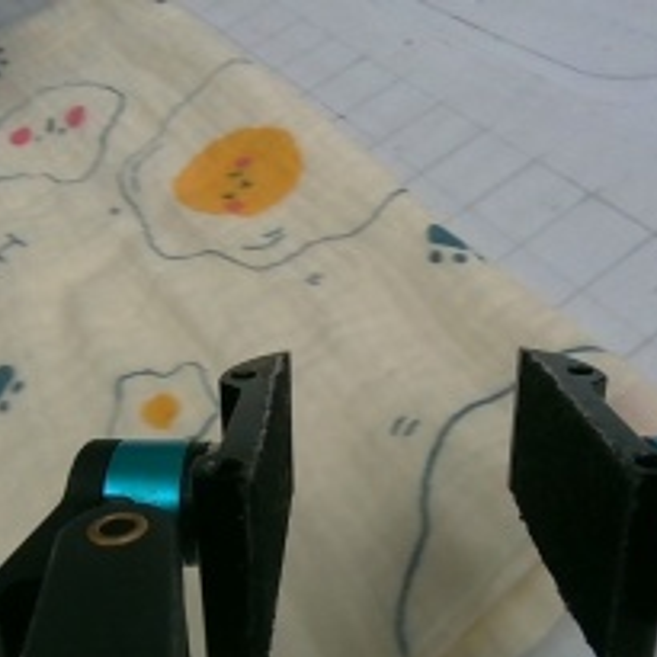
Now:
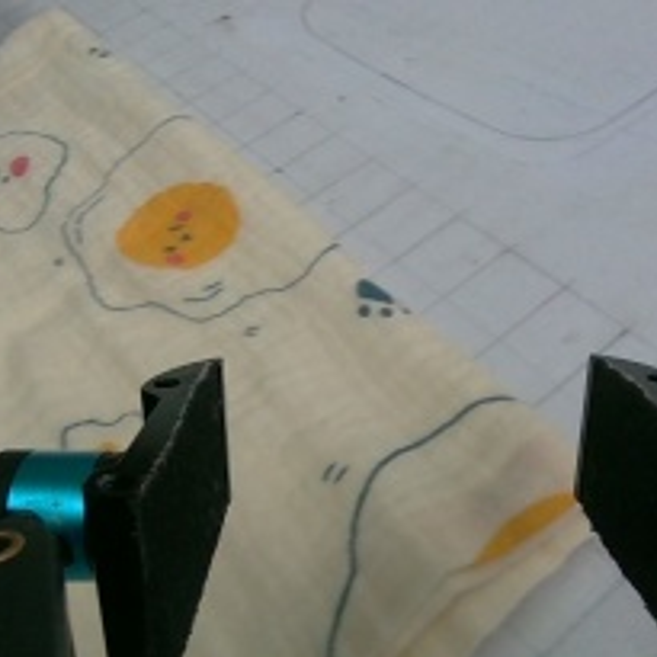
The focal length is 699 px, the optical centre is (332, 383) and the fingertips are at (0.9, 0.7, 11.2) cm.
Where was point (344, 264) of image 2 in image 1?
[413, 209]
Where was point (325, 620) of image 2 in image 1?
[394, 581]
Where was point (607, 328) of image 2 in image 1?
out of view
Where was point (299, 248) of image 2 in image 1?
[365, 192]
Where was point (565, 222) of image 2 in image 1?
[655, 165]
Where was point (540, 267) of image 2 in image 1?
[627, 213]
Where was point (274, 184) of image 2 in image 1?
[338, 128]
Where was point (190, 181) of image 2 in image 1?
[250, 126]
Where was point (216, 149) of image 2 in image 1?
[277, 92]
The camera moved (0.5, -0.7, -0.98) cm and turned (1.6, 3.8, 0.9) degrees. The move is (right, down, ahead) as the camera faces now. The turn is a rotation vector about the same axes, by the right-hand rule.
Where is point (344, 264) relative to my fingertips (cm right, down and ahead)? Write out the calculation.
In image 1: (413, 209)
Lens distortion: small
Corrected for the turn = (413, 209) rotated by (-1.6, -3.8, -0.9) degrees = (363, 230)
Shift in y = 230 - 264 = -34 px
Pixels from centre = 230 - 383 = -153 px
Depth = (focal length × move down - pixels from centre × move ahead) / shift = (699 × (-0.7) - (-153) × (-0.98)) / (-34) = (-489.3 - 149.94) / (-34) = -639.24 / (-34) = 18.8 cm
Right of the camera = (x - centre x) × depth / focal length = (344 - 332) × 18.8 / 699 = 0.3 cm
Down from the camera = (y - centre y) × depth / focal length = (264 - 383) × 18.8 / 699 = -3.2 cm
Offset = (right, down, depth) - fingertips = (0.3, -3.2, 18.8) - (0.9, 0.7, 11.2) = (-0.6, -3.9, 7.6) cm
Is that point where the fingertips would close? no
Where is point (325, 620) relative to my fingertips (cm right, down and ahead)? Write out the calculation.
In image 1: (394, 581)
Lens distortion: small
Corrected for the turn = (394, 581) rotated by (-1.6, -3.8, -0.9) degrees = (351, 601)
Shift in x = 351 - 325 = 26 px
Pixels from centre = 351 - 332 = 19 px
Depth = (focal length × move right - pixels from centre × move ahead) / shift = (699 × 0.5 - 19 × (-0.98)) / 26 = (349.5 - (-18.62)) / 26 = 368.12 / 26 = 14.2 cm
Right of the camera = (x - centre x) × depth / focal length = (325 - 332) × 14.2 / 699 = -0.1 cm
Down from the camera = (y - centre y) × depth / focal length = (620 - 383) × 14.2 / 699 = 4.8 cm
Offset = (right, down, depth) - fingertips = (-0.1, 4.8, 14.2) - (0.9, 0.7, 11.2) = (-1.0, 4.1, 3.0) cm
Is that point where the fingertips would close? no
